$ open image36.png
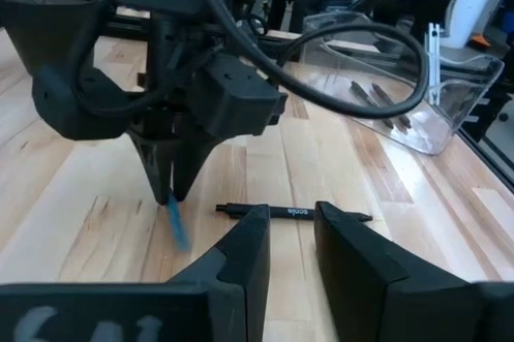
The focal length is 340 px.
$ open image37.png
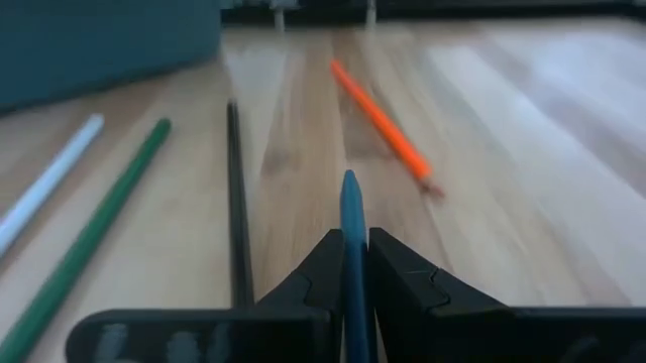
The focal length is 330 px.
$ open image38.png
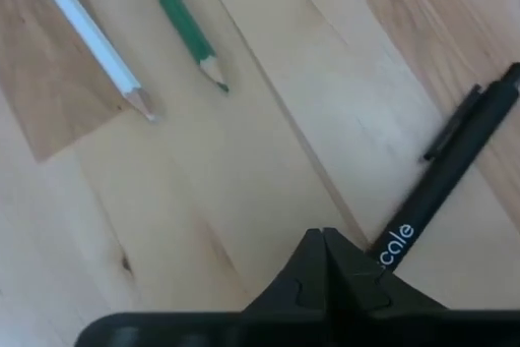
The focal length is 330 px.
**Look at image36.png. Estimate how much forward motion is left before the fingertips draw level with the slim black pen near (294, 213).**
171 millimeters

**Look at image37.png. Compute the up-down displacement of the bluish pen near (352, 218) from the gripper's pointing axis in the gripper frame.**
up 7 millimeters

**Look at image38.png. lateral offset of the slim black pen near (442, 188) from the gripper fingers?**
right 31 millimeters

